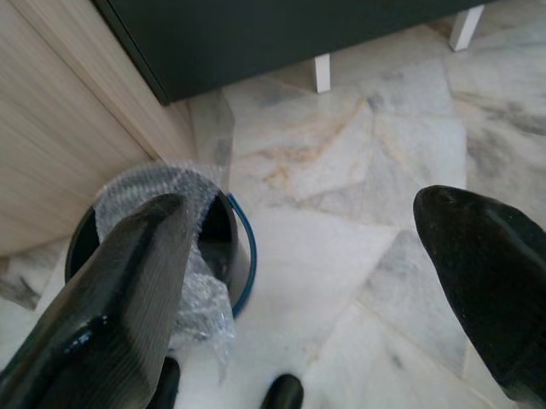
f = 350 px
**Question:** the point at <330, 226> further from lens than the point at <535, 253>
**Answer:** Yes.

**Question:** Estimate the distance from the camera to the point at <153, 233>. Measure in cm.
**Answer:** 7.2

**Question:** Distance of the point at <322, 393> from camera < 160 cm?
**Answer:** Yes.

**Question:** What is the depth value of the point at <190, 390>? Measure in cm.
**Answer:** 70.0

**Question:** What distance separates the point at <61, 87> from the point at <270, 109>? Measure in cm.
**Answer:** 57.3

